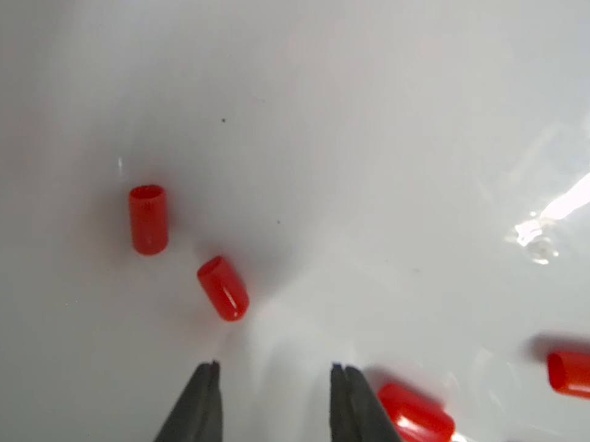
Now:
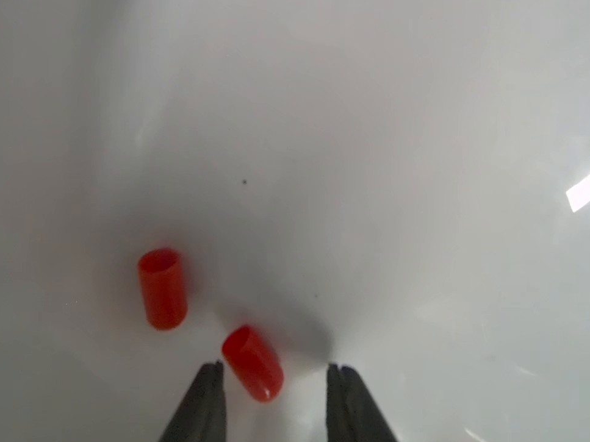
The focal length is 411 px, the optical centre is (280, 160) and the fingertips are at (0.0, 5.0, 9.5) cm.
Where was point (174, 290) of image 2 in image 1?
[158, 216]
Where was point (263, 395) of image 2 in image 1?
[230, 315]
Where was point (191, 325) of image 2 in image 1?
[171, 252]
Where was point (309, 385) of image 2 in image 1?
[269, 311]
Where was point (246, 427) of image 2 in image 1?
[214, 348]
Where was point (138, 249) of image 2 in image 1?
[126, 185]
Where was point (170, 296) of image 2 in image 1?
[154, 221]
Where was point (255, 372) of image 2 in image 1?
[224, 295]
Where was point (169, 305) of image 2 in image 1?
[153, 230]
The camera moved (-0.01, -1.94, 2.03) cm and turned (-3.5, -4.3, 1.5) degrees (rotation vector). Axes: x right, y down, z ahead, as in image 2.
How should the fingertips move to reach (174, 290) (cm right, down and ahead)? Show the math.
Same point in image 1: (158, 216)
Lens distortion: small
With the camera's turn undone = (158, 216) rotated by (3.5, 4.3, -1.5) degrees = (193, 192)
Shift in y = 192 - 290 = -98 px
Pixels from centre = 192 - 160 = 32 px
Depth = (focal length × move down - pixels from centre × move ahead) / shift = (411 × (-1.94) - 32 × 2.03) / (-98) = (-797.34 - 64.96) / (-98) = -862.3 / (-98) = 8.8 cm
Right of the camera ≈ -2.3 cm
Down from the camera ≈ 2.6 cm
From the fingertips = (right, down, depth) - fingertips = (-2.3, 2.6, 8.8) - (0.0, 5.0, 9.5) = (-2.3, -2.4, -0.7) cm
Would the fingertips close on that exact spot? no
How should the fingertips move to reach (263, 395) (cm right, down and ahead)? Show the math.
Same point in image 1: (230, 315)
Lens distortion: small
With the camera's turn undone = (230, 315) rotated by (3.5, 4.3, -1.5) degrees = (265, 287)
Shift in y = 287 - 395 = -108 px
Pixels from centre = 287 - 160 = 127 px
Depth = (focal length × move down - pixels from centre × move ahead) / shift = (411 × (-1.94) - 127 × 2.03) / (-108) = (-797.34 - 257.81) / (-108) = -1055.15 / (-108) = 9.8 cm
Right of the camera ≈ -0.4 cm
Down from the camera ≈ 5.3 cm
From the fingertips = (right, down, depth) - fingertips = (-0.4, 5.3, 9.8) - (0.0, 5.0, 9.5) = (-0.4, 0.3, 0.3) cm
Would the fingertips close on that exact spot? yes
